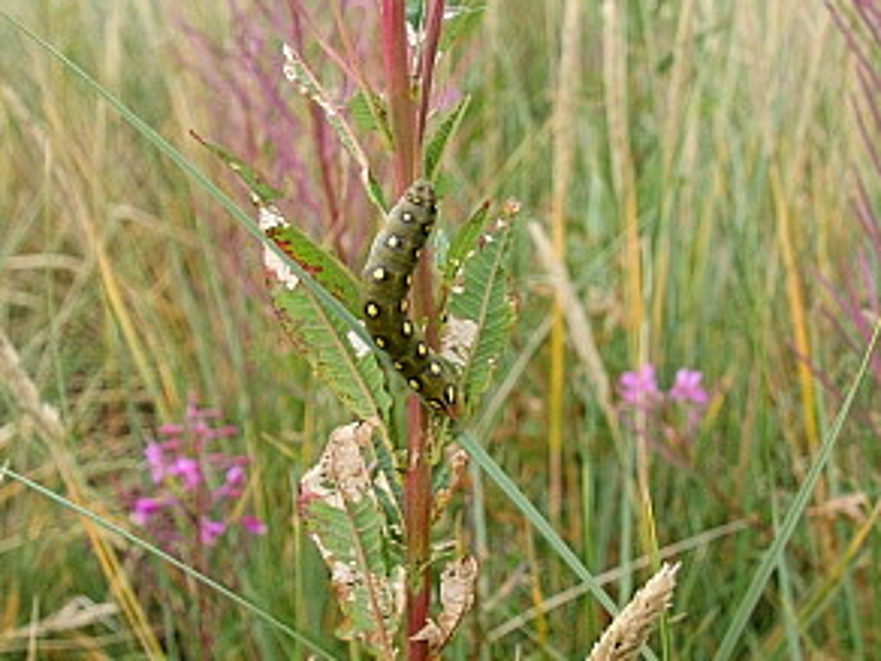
Query: What's the minimum gripper opening that fits around the caterpillar body segment?
A) 2.5 cm
B) 1.3 cm
Result: B
Query: i need the depth for the leaf damaged by feeding at (357, 532)
A) 38.7 cm
B) 56.1 cm
Result: B
Query: how long is the caterpillar body segment
A) 5.9 cm
B) 3.6 cm
Result: A
